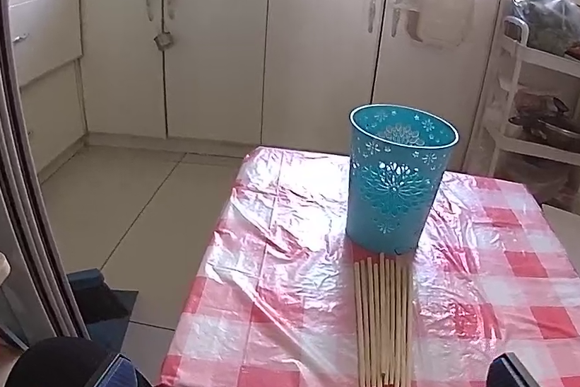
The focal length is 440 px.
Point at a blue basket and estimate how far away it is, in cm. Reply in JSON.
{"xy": [400, 146], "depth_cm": 44.1}
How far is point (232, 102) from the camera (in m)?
1.46
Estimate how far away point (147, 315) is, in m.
0.97
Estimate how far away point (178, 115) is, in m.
1.51
